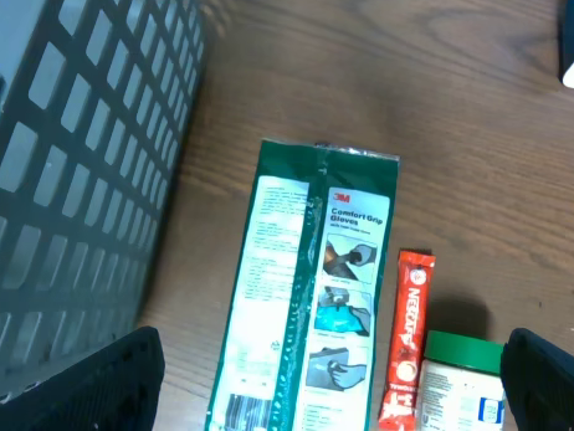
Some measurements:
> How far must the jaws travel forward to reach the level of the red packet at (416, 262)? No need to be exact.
About 25cm along the axis.
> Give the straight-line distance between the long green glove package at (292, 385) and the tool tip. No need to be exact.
Looks like 27cm.
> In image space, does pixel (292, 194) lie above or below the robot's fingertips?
In the picture, pixel (292, 194) is above the robot's fingertips.
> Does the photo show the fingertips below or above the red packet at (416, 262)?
In the photo, the fingertips are below the red packet at (416, 262).
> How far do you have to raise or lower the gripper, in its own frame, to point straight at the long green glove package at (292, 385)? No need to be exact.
The gripper should go 21cm down.
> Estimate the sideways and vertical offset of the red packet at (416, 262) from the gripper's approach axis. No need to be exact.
Go 8cm to the right and 14cm down.
